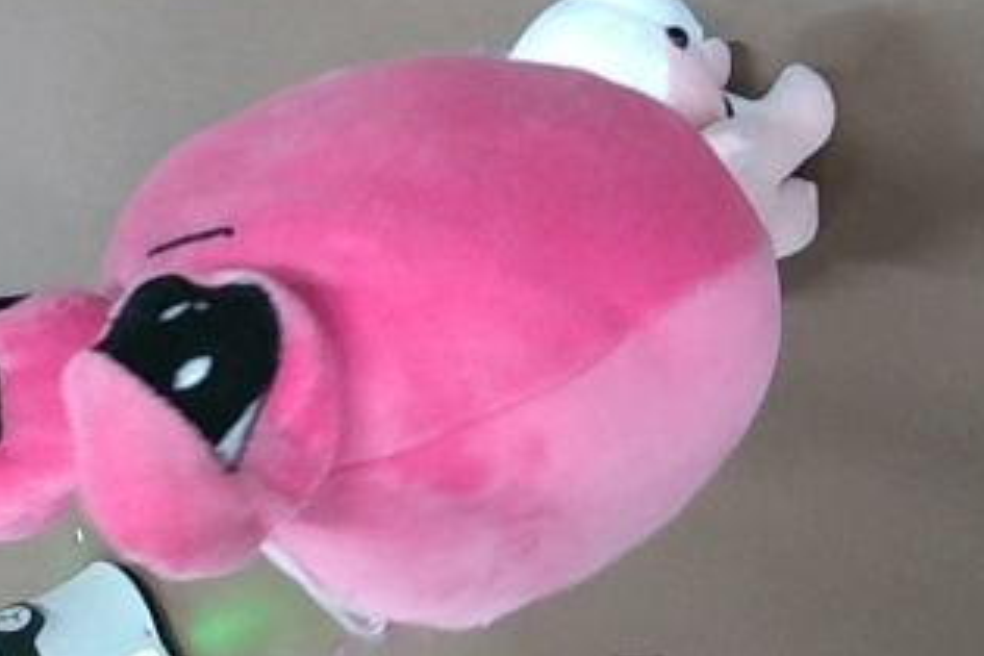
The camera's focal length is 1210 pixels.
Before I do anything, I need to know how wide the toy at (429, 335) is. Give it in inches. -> Approximately 4.8 inches.
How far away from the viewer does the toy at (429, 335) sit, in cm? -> Maybe 23.2 centimetres.
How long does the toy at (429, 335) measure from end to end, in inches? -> Somewhere around 6.9 inches.
